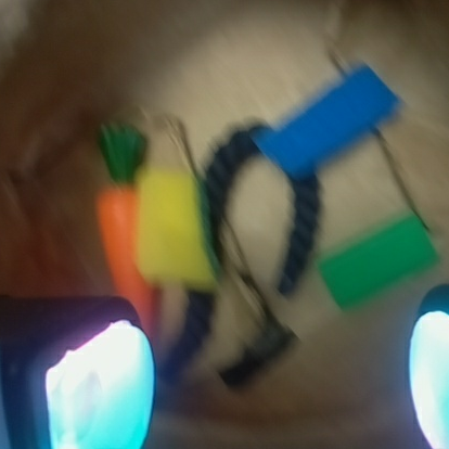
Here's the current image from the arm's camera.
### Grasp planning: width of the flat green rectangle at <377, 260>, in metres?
My estimate is 0.032 metres.

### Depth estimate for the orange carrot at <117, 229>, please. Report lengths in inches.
Maybe 7.3 inches.

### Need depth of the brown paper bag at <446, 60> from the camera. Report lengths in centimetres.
Roughly 19.4 centimetres from the viewpoint.

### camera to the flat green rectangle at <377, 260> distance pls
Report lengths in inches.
Its depth is about 7.7 inches.

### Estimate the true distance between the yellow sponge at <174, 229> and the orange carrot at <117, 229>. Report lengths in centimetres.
Somewhere around 4.1 centimetres.

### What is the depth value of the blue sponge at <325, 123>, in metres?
That's 0.173 metres.

